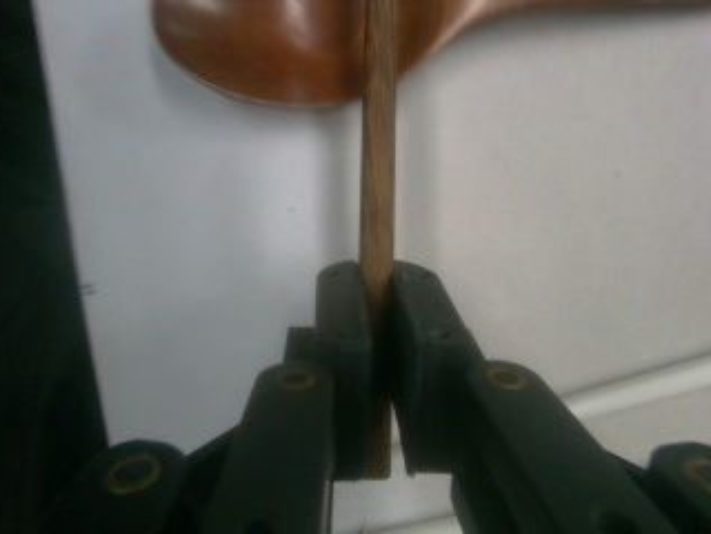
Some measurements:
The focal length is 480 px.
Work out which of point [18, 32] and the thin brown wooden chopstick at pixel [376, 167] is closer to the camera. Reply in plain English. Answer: the thin brown wooden chopstick at pixel [376, 167]
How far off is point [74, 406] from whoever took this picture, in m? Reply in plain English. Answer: Estimated at 0.15 m.
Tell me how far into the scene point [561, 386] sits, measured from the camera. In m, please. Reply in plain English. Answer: Roughly 0.13 m from the viewpoint.
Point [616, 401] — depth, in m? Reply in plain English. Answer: That's 0.13 m.
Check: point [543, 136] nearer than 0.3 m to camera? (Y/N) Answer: Y.
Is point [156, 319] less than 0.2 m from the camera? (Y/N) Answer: Y.
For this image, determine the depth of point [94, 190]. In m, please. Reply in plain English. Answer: About 0.12 m.
